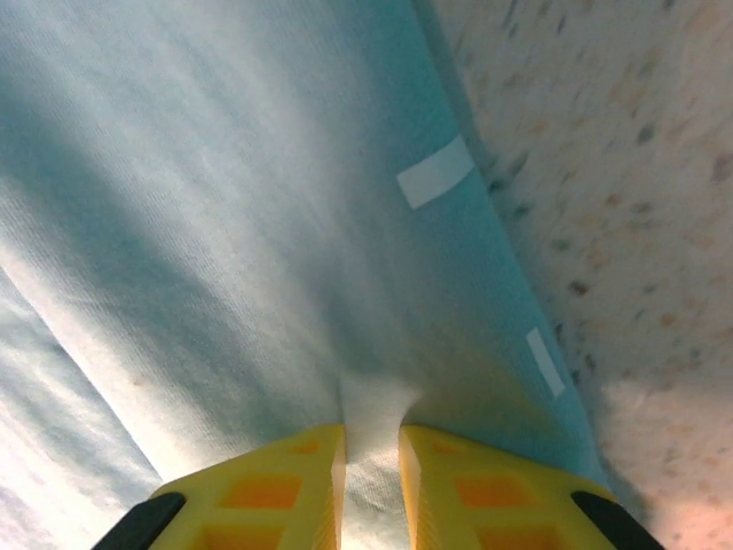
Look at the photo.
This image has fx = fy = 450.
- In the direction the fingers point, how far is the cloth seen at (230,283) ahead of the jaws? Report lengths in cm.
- 1 cm
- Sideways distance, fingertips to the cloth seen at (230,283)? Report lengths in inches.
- 1 in to the left
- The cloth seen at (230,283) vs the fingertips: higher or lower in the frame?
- higher
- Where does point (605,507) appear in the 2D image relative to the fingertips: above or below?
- below
